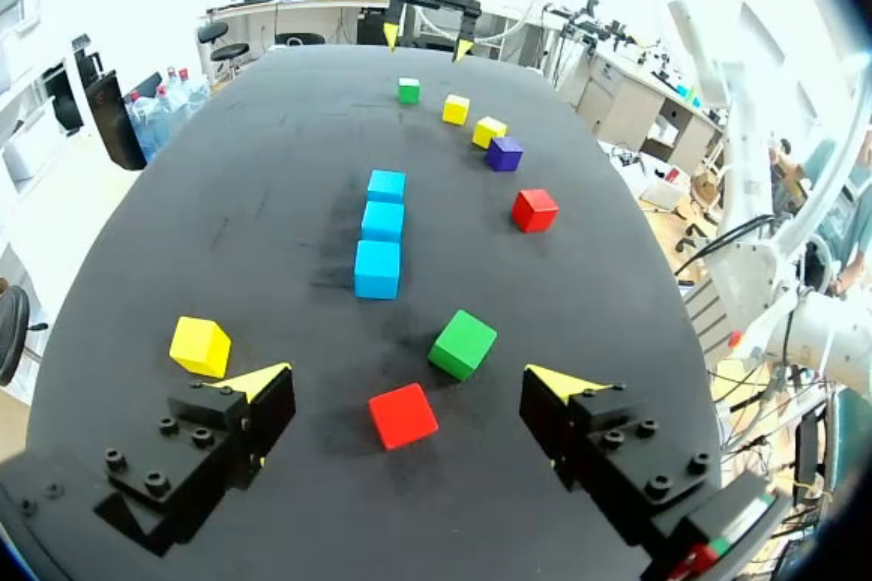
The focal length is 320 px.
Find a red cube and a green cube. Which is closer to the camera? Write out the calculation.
Red cube: at (404, 415), depth ≈ 15.4 cm
Green cube: at (461, 341), depth ≈ 18.5 cm
Depths: 15.4 < 18.5
Closer to the camera: red cube
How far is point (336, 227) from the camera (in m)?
0.27
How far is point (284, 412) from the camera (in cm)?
9.1
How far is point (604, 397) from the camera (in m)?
0.07
